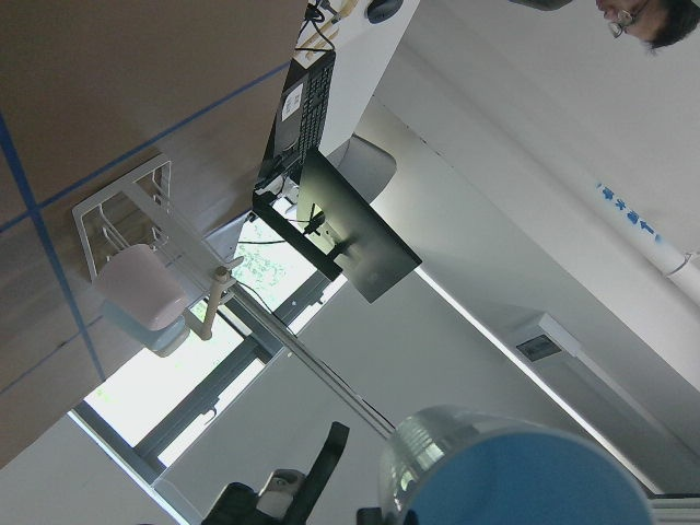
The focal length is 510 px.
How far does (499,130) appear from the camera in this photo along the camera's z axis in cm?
243.5

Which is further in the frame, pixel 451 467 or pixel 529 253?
pixel 529 253

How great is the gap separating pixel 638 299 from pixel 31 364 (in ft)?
7.724

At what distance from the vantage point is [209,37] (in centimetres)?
54.0

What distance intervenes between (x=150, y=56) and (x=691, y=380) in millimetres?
2544

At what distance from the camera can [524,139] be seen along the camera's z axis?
2.392 meters

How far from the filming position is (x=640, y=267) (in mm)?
2366

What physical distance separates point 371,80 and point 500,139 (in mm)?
1158

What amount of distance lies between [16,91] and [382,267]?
813 millimetres

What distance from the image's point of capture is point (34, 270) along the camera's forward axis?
0.605m

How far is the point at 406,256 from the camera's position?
0.992m

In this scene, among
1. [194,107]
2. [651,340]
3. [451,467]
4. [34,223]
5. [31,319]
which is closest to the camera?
[451,467]

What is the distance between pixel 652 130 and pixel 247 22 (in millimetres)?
2378

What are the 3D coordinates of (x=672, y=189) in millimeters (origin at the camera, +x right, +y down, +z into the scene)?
(1570, -370, 2475)

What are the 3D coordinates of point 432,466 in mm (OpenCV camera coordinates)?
(31, 76, 191)

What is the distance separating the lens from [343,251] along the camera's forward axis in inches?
48.60

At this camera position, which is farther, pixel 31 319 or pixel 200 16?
pixel 31 319

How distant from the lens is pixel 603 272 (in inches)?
90.83

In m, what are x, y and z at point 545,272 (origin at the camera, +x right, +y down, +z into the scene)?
(0.903, 0.034, 2.359)

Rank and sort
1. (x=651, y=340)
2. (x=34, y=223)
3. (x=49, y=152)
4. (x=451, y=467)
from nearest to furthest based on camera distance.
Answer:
(x=451, y=467) < (x=49, y=152) < (x=34, y=223) < (x=651, y=340)

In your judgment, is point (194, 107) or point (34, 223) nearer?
point (34, 223)

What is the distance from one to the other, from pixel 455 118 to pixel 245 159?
5.738ft

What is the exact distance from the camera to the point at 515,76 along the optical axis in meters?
2.586
